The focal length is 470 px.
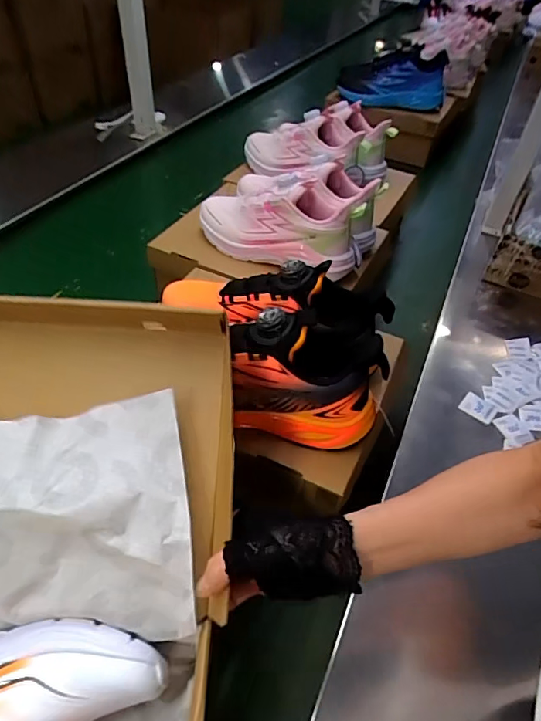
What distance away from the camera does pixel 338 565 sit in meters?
0.334

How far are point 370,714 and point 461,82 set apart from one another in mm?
1507

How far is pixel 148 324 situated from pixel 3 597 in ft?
0.798

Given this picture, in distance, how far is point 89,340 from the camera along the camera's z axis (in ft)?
1.432

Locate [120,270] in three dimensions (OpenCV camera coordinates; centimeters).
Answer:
(-29.8, -17.9, 92.3)

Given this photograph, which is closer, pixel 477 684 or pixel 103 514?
pixel 103 514

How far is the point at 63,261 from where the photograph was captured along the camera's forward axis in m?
0.896

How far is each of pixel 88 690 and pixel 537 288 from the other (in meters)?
0.857

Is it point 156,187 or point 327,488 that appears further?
point 156,187

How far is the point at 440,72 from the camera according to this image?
47.02 inches

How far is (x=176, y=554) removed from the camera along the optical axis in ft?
1.138

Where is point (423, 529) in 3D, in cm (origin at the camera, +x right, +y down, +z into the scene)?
(11.6, 12.9, 35.4)

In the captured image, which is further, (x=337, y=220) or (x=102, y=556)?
(x=337, y=220)

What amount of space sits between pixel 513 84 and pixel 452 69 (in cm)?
83.9

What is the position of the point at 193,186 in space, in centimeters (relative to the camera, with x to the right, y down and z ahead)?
(-18.3, -41.4, 110.6)

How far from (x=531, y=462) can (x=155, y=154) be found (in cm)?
108.2

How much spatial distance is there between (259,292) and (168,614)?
12.43 inches

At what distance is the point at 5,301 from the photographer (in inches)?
15.50

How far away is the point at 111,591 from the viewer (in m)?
0.356

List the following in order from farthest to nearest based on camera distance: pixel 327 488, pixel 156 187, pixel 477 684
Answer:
pixel 156 187
pixel 477 684
pixel 327 488

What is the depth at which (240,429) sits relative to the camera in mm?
481

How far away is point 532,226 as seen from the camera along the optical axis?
82.2cm

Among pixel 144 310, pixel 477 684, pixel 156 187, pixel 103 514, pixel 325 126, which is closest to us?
pixel 103 514
